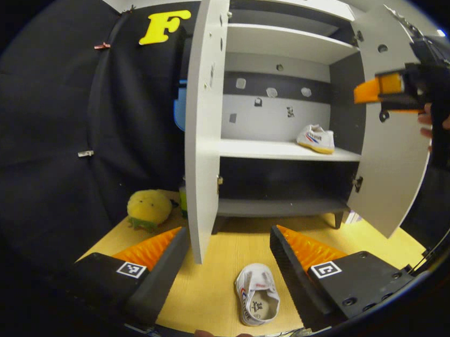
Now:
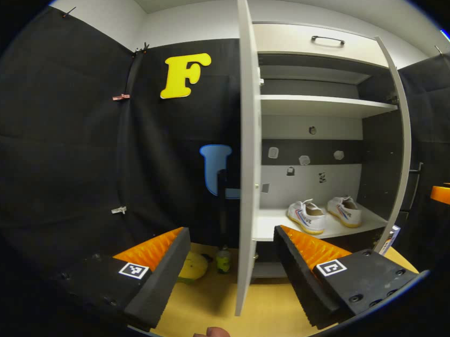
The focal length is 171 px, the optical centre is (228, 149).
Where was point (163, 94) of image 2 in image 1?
[142, 41]
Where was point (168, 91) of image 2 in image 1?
[147, 38]
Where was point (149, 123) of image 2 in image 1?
[125, 66]
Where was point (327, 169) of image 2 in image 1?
[295, 104]
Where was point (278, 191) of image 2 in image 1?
[246, 122]
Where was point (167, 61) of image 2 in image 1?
[150, 16]
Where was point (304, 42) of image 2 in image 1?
out of view
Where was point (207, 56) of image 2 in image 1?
[187, 12]
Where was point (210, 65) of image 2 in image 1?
[189, 18]
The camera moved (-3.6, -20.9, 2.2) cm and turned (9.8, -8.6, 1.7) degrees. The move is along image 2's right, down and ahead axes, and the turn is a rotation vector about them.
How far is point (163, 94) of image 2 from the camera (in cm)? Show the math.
Same point in image 1: (142, 41)
Lens distortion: too large to triangulate
Estimated depth ≈ 85.4 cm
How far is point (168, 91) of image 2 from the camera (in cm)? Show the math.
Same point in image 1: (147, 38)
Lens distortion: too large to triangulate
Estimated depth ≈ 85.2 cm
